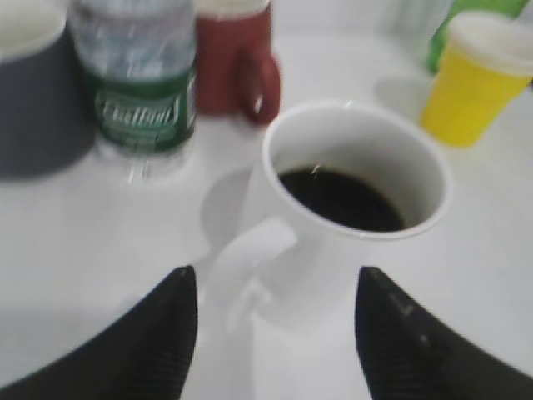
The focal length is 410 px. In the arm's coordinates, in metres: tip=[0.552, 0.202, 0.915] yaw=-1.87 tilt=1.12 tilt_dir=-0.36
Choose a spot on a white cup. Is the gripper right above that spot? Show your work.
White cup: pixel (293, 262)
Spot straight below the gripper: (246, 390)
Error right in the picture ≈ 0.012 m
Error up in the picture ≈ 0.032 m
Picture right, in the arm's axes = (cos(yaw), sin(yaw)) = (cos(-1.87), sin(-1.87)) = (-0.295, -0.956)
Picture up, in the arm's axes = (-sin(yaw), cos(yaw)) = (0.956, -0.295)
Move = error right × picture right + error up × picture up = 0.012 × (-0.295, -0.956) + 0.032 × (0.956, -0.295) = (0.027, -0.021) m
Goal = tip + move = (0.552, 0.202) + (0.027, -0.021) = (0.579, 0.181) m
Distance to move = √(0.027² + (-0.021)²) = 0.034 m
Lined up (within 0.02 m)? 0.034 ≥ 0.02, so no
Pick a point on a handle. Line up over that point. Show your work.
Handle: pixel (258, 72)
Spot straight below the gripper: (246, 390)
Error right in the picture ≈ -0.005 m (measured in the arm's xy plane; from this camera angle, the point appears right of the landing spot)
Error up in the picture ≈ 0.169 m
Picture right, in the arm's axes = (cos(yaw), sin(yaw)) = (cos(-1.87), sin(-1.87)) = (-0.295, -0.956)
Picture up, in the arm's axes = (-sin(yaw), cos(yaw)) = (0.956, -0.295)
Move = error right × picture right + error up × picture up = -0.005 × (-0.295, -0.956) + 0.169 × (0.956, -0.295) = (0.163, -0.045) m
Goal = tip + move = (0.552, 0.202) + (0.163, -0.045) = (0.715, 0.157) m
Distance to move = √(0.163² + (-0.045)²) = 0.169 m
Lined up before moving (within 0.02 m)? 0.169 ≥ 0.02, so no
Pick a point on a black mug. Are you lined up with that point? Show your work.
Black mug: pixel (47, 118)
Spot straight below the gripper: (246, 390)
Error right in the picture ≈ -0.115 m
Error up in the picture ≈ 0.114 m
Picture right, in the arm's axes = (cos(yaw), sin(yaw)) = (cos(-1.87), sin(-1.87)) = (-0.295, -0.956)
Picture up, in the arm's axes = (-sin(yaw), cos(yaw)) = (0.956, -0.295)
Move = error right × picture right + error up × picture up = -0.115 × (-0.295, -0.956) + 0.114 × (0.956, -0.295) = (0.143, 0.076) m
Goal = tip + move = (0.552, 0.202) + (0.143, 0.076) = (0.695, 0.278) m
Distance to move = √(0.143² + 0.076²) = 0.162 m
Lined up (within 0.02 m)? 0.162 ≥ 0.02, so no
